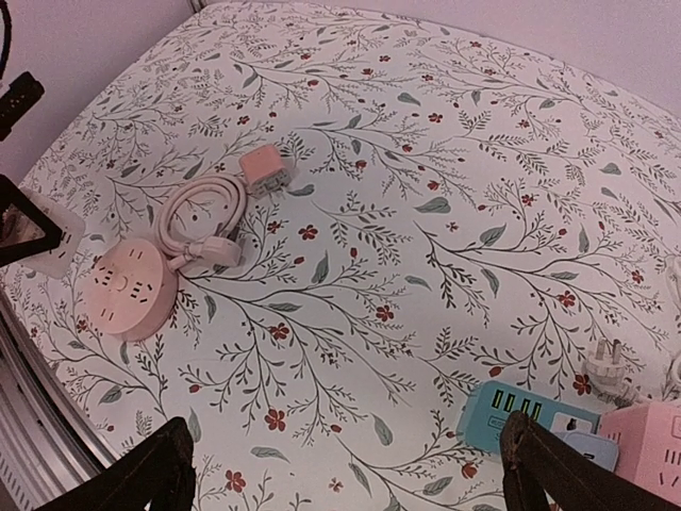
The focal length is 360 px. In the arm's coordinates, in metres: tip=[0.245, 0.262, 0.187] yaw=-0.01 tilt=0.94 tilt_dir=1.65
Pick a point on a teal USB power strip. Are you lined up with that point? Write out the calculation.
Teal USB power strip: pixel (493, 399)
Spot straight below the gripper: (376, 436)
Error right in the image ~ 0.083 m
Error up in the image ~ 0.017 m
Image right, in the arm's axes = (cos(yaw), sin(yaw)) = (cos(-0.01), sin(-0.01)) = (1.000, -0.010)
Image up, in the arm's axes = (-sin(yaw), cos(yaw)) = (0.010, 1.000)
Move = error right * image right + error up * image up = 0.083 * (1.000, -0.010) + 0.017 * (0.010, 1.000) = (0.083, 0.016) m
Target = tip + move = (0.245, 0.262) + (0.083, 0.016) = (0.328, 0.278) m
Length of the move = sqrt(0.083**2 + 0.016**2) = 0.085 m
Lined up (within 0.02 m)? 0.085 >= 0.02, so no
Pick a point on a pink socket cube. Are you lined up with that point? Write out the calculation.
Pink socket cube: pixel (263, 167)
Spot straight below the gripper: (376, 436)
Error right in the image ~ -0.095 m
Error up in the image ~ 0.244 m
Image right, in the arm's axes = (cos(yaw), sin(yaw)) = (cos(-0.01), sin(-0.01)) = (1.000, -0.010)
Image up, in the arm's axes = (-sin(yaw), cos(yaw)) = (0.010, 1.000)
Move = error right * image right + error up * image up = -0.095 * (1.000, -0.010) + 0.244 * (0.010, 1.000) = (-0.093, 0.245) m
Target = tip + move = (0.245, 0.262) + (-0.093, 0.245) = (0.152, 0.507) m
Length of the move = sqrt((-0.093)**2 + 0.245**2) = 0.262 m
Lined up (within 0.02 m)? 0.262 >= 0.02, so no
